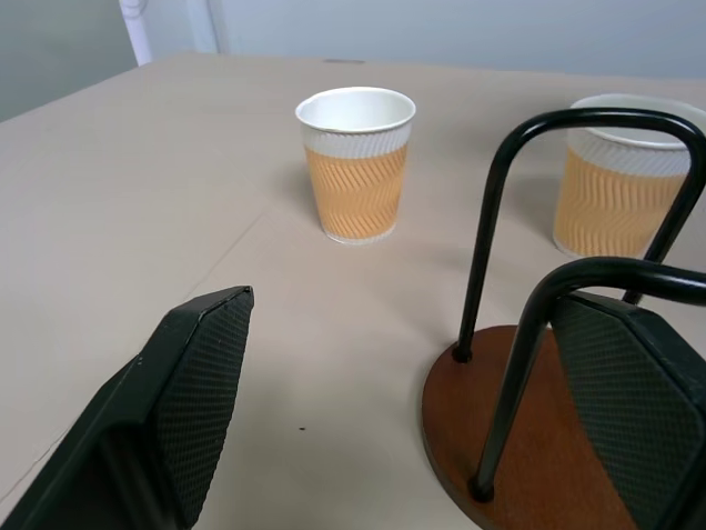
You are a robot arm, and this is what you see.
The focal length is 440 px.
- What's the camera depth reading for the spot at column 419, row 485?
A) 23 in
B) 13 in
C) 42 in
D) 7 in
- D
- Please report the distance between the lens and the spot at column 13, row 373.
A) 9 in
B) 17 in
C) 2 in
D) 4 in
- A
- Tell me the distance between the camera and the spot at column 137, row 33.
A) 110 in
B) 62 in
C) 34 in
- C
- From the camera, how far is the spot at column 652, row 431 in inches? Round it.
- 3 in
